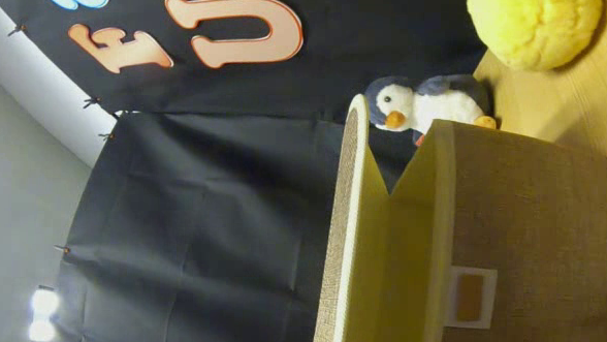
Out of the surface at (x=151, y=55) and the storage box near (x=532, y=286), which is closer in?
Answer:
storage box near (x=532, y=286)
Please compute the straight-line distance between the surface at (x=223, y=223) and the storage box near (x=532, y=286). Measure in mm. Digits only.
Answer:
958
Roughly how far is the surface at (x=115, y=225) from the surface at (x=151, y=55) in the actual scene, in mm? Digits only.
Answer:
679
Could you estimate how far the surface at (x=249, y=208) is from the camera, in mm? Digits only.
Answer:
1040
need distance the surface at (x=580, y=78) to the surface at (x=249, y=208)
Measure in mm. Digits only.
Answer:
944
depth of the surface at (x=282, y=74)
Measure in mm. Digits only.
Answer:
927
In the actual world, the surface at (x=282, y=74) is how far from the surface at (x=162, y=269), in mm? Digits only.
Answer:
756
